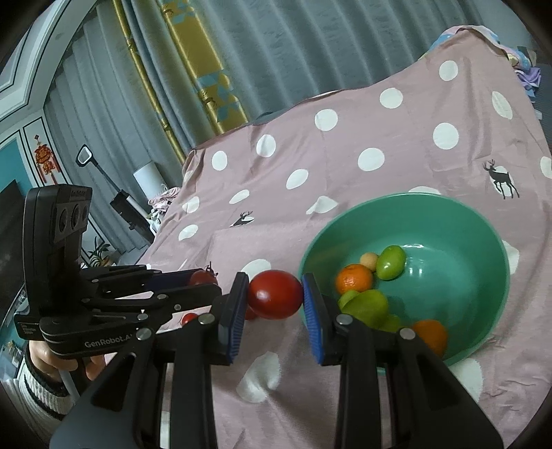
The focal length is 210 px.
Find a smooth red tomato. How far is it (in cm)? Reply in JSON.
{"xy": [275, 294], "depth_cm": 10.3}
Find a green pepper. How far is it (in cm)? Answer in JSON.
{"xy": [367, 305], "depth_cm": 15.1}
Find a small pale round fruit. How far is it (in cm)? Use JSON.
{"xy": [368, 260], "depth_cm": 23.9}
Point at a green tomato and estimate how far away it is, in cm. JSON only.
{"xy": [390, 262], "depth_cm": 21.6}
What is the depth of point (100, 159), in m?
1.256
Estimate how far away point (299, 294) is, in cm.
10.7
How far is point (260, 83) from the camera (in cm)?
85.9
